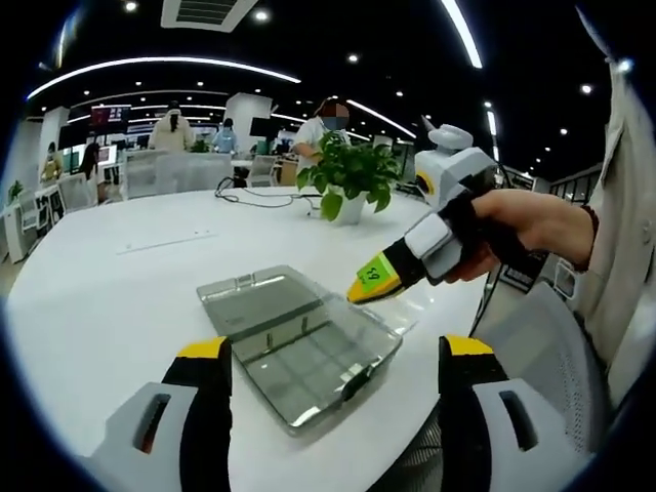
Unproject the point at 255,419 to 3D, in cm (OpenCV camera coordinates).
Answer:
(-7.3, 16.6, 14.5)

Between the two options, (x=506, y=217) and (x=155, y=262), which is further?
(x=155, y=262)

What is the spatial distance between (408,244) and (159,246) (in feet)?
1.698

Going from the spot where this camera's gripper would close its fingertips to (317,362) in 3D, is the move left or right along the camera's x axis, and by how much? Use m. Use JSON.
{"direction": "left", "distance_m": 0.022}

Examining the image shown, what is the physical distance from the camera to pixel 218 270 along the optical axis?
1.198ft

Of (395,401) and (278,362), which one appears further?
(278,362)

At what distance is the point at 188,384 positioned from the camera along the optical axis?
53mm

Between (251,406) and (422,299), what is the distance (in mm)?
349

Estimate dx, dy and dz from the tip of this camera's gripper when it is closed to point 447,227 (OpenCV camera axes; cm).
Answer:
(7.7, -7.1, 2.2)

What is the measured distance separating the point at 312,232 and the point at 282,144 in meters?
5.389

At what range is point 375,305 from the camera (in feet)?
1.164

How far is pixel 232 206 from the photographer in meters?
0.749

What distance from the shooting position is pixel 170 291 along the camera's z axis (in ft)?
0.901

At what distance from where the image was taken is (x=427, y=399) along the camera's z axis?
18.8 centimetres

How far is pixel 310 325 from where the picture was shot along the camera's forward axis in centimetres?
27.4

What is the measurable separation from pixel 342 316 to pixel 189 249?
37.0cm

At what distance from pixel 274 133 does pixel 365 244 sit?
12.732 feet

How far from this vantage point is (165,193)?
32.24 inches

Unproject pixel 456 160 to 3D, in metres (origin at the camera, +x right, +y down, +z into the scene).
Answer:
(0.107, -0.073, 0.155)

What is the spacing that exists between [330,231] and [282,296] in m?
0.398

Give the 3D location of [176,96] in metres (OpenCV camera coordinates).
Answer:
(-4.137, -3.921, 3.529)

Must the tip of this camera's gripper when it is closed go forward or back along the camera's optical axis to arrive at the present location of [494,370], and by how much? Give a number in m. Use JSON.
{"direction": "back", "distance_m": 0.054}

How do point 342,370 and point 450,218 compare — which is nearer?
point 450,218

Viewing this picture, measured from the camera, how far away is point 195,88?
3.478 m

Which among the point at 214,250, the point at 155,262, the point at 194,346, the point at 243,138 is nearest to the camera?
the point at 194,346

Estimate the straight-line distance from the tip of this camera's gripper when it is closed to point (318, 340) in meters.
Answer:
0.163

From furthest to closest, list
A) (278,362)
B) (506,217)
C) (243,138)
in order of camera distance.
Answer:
(243,138)
(278,362)
(506,217)
